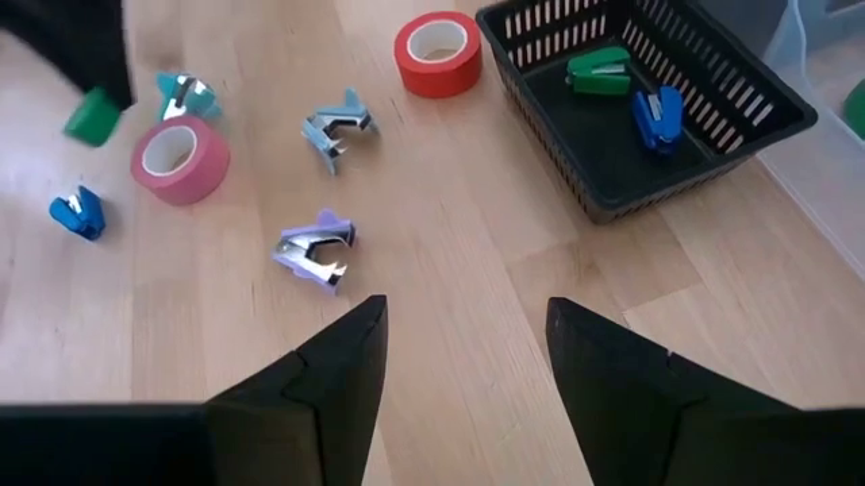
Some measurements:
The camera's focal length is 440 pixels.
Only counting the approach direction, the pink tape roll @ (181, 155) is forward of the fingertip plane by 227 mm.
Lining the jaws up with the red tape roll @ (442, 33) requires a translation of 3 mm left and 86 mm up.
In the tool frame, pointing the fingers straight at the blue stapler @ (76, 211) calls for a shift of 263 mm left and 33 mm down.
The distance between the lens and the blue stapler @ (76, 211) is 309 mm.
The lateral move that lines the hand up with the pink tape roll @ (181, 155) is 195 mm left.
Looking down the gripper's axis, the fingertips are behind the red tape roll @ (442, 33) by 259 mm.
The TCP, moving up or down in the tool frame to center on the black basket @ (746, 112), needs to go 38 mm up.
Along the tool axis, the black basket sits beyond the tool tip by 147 mm.
